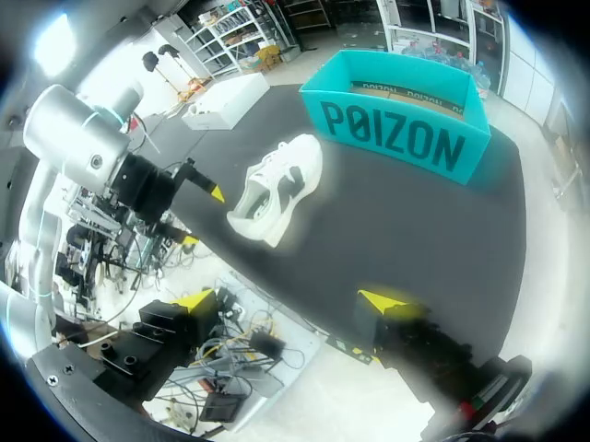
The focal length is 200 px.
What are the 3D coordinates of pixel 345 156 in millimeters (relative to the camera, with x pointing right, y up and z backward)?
(137, 163, -439)

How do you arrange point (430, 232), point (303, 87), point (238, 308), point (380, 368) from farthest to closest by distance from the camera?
point (238, 308), point (380, 368), point (303, 87), point (430, 232)

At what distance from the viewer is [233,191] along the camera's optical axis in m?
0.536

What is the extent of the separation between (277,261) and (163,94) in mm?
5300

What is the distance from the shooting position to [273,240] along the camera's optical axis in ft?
1.327

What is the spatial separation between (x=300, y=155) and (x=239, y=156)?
0.285 meters

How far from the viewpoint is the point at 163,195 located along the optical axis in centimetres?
20.5

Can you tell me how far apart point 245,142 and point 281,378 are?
117.5 centimetres

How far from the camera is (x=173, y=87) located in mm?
3334

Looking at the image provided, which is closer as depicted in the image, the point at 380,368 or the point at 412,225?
the point at 412,225

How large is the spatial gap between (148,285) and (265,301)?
63.07 inches

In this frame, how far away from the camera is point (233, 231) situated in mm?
478

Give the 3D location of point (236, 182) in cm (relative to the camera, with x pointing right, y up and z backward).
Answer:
(-15.1, 11.7, -54.5)

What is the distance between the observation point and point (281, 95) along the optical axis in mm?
666

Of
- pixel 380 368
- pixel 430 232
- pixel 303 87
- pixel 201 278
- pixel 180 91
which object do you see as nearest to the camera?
pixel 430 232

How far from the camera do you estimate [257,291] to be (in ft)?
3.637

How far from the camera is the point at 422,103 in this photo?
0.397 metres

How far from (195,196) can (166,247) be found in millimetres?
1523

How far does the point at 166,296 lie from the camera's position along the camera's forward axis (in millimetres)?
1537

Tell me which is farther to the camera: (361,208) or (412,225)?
(361,208)

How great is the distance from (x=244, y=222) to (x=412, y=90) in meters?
0.614

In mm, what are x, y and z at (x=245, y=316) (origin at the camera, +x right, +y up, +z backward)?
(-256, -560, -1056)

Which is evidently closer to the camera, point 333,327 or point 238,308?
point 333,327
